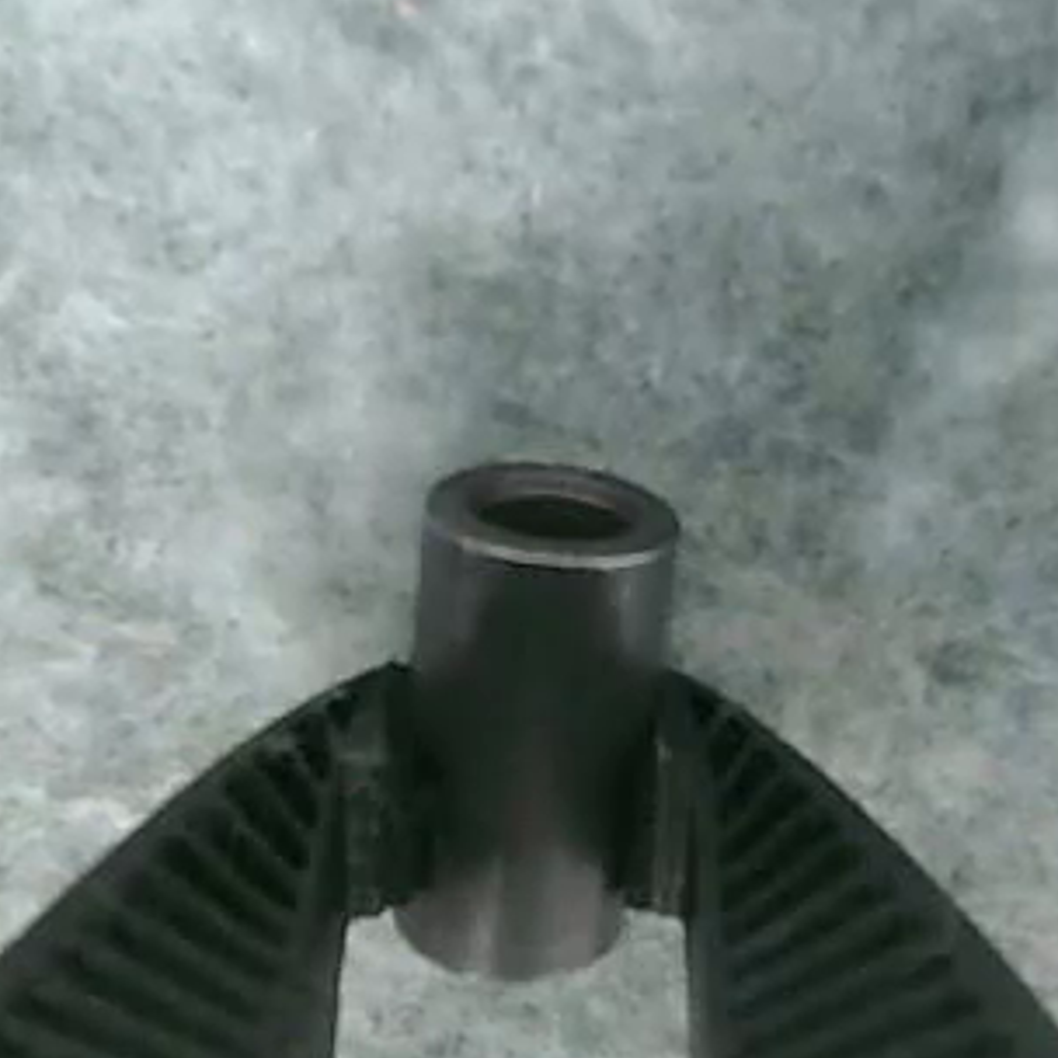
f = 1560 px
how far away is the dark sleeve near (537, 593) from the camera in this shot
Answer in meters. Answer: Around 0.108 meters.
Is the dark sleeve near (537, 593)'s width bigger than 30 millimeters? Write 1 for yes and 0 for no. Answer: 0
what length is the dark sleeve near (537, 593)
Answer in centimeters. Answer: Around 3.9 centimeters.
